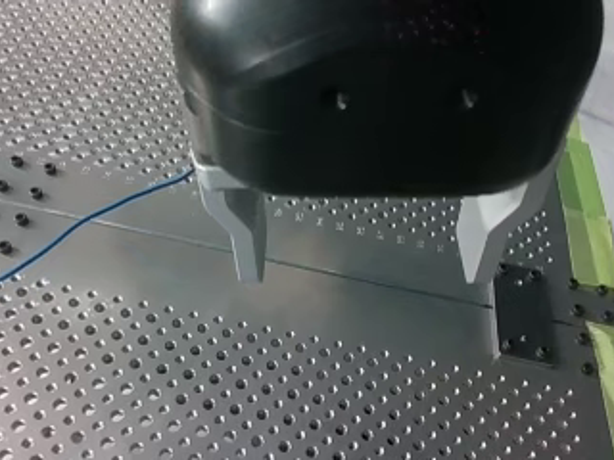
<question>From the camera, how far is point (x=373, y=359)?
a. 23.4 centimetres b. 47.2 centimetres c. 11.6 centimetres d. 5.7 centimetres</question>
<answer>b.</answer>
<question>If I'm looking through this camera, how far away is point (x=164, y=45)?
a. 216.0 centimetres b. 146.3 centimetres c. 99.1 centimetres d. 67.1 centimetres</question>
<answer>d.</answer>
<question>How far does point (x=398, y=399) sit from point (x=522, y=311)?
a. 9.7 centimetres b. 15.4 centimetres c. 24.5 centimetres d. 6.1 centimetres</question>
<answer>b.</answer>
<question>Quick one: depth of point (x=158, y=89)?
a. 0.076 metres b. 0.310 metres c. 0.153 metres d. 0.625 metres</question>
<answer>d.</answer>
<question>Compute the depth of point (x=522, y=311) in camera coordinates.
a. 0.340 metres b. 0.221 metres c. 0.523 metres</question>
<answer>c.</answer>
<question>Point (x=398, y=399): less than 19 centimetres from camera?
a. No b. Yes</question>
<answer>a.</answer>
